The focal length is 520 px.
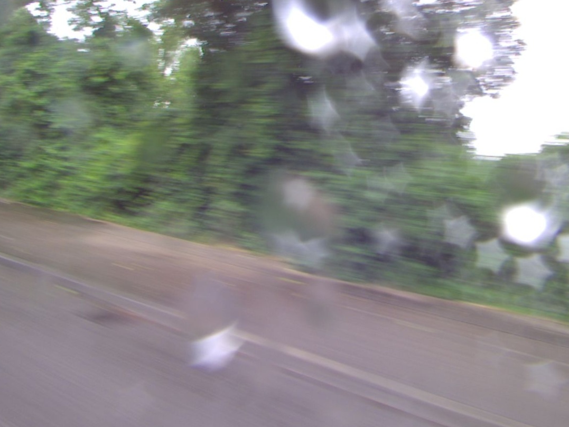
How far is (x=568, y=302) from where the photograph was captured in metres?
7.10

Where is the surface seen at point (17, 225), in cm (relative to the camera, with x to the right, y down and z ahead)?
(-528, 22, 1137)

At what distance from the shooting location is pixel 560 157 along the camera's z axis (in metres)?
7.42

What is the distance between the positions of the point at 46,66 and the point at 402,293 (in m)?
13.0

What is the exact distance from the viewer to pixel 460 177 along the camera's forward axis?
339 inches

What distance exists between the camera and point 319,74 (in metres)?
9.69

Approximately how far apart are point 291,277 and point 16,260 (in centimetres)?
394

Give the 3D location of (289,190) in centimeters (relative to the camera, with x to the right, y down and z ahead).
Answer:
(13, -44, 1042)

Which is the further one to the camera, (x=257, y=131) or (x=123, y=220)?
(x=123, y=220)

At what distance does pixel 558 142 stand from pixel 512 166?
914 mm

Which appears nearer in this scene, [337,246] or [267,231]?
[337,246]

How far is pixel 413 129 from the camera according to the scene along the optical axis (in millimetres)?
9907

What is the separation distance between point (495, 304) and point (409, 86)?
4592 mm

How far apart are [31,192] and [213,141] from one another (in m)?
6.72

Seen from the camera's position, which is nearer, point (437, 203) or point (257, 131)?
point (437, 203)

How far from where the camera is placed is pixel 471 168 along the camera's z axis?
8876 mm

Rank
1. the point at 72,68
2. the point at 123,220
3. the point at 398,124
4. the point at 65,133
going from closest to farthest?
the point at 398,124 → the point at 123,220 → the point at 65,133 → the point at 72,68

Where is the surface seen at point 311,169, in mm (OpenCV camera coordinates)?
(556, -831, 10340)

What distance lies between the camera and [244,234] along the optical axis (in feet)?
37.4

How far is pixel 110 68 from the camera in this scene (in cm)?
1730

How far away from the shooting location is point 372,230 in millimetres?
8882

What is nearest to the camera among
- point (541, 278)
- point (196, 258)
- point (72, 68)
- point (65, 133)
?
point (541, 278)

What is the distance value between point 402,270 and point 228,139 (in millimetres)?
4807
